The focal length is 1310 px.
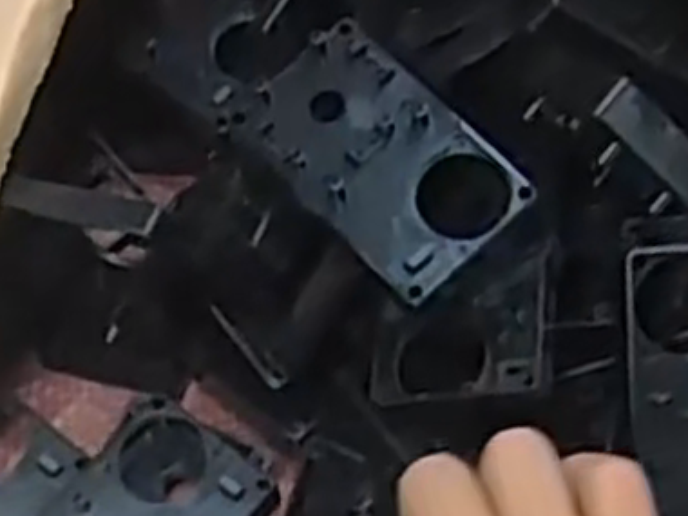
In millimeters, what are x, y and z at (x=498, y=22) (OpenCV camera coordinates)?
(56, -86, 481)

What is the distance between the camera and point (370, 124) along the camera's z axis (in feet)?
1.524

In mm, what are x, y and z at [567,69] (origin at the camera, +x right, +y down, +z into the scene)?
(77, -65, 457)

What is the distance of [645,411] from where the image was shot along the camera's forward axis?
16.84 inches

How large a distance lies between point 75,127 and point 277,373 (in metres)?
0.151

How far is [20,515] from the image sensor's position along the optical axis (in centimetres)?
47.4

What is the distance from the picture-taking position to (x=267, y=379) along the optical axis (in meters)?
0.507

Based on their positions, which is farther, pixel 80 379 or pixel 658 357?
pixel 80 379

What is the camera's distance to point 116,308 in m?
0.524

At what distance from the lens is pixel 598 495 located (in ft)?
1.195

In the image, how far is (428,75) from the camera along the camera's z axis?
1.568 feet

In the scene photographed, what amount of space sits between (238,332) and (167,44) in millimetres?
136

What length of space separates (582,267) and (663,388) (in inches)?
2.59

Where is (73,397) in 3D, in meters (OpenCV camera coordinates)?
(-0.110, 0.057, 0.532)

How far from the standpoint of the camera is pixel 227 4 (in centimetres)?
57.7

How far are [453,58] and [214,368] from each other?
152mm

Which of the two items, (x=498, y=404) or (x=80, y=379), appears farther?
(x=80, y=379)

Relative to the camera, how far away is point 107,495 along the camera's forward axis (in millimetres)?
464

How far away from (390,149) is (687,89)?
10.9 cm

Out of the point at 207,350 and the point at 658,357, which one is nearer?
the point at 658,357

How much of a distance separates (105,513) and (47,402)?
8.2 cm
